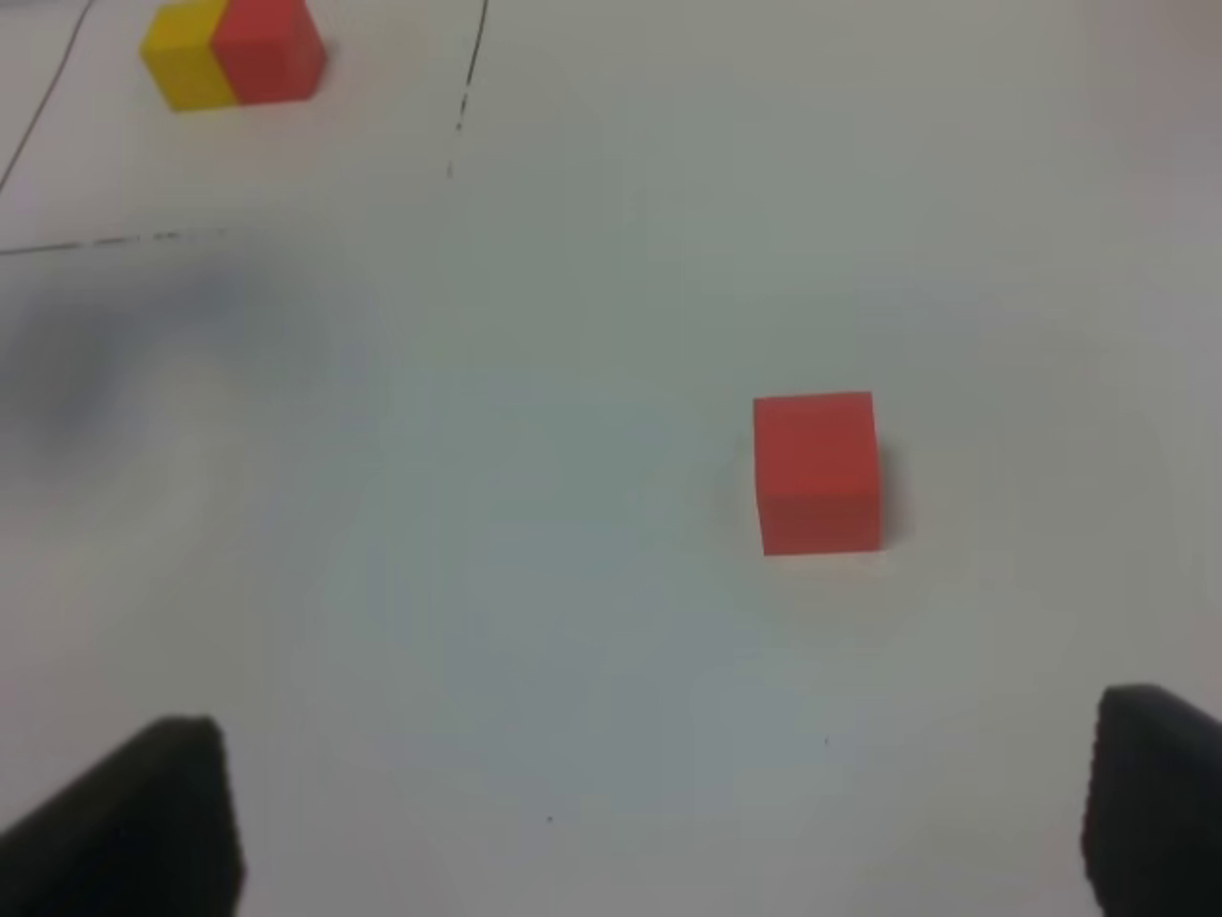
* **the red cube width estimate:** 4 centimetres.
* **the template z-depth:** 53 centimetres.
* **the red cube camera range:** 34 centimetres.
